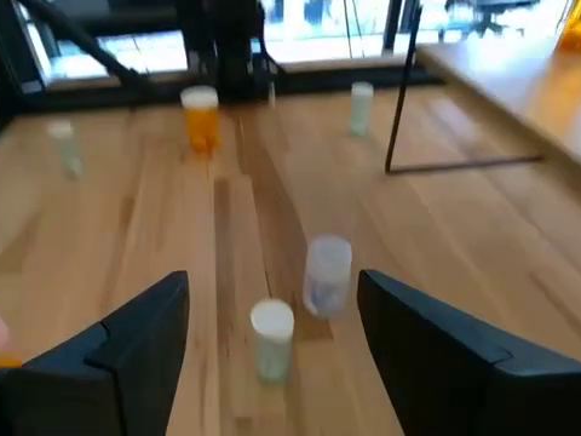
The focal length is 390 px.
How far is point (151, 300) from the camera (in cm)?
8.4
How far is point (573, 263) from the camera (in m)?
0.34
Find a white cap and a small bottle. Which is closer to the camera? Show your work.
White cap: at (271, 313), depth ≈ 24.1 cm
Small bottle: at (58, 127), depth ≈ 45.5 cm
Compare the depths: 24.1 < 45.5
Closer: white cap
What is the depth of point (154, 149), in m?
0.52
